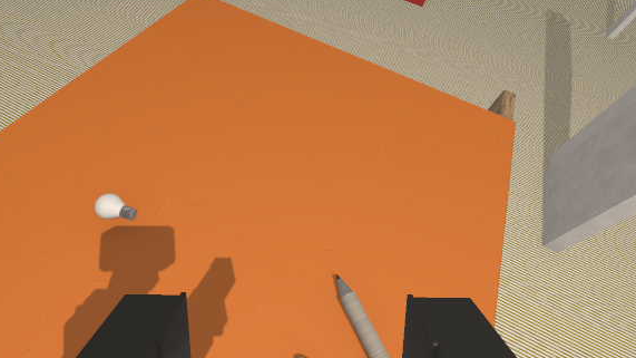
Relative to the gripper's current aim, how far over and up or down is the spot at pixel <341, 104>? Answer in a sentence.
You'd go 63 mm to the right and 21 mm up.

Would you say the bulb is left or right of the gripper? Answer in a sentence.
I'd say left.

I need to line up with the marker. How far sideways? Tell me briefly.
Roughly 59 mm to the right.

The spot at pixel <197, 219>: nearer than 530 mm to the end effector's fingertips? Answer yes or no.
Yes

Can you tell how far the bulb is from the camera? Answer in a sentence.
I'd estimate 339 mm.

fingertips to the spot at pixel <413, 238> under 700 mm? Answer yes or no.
Yes

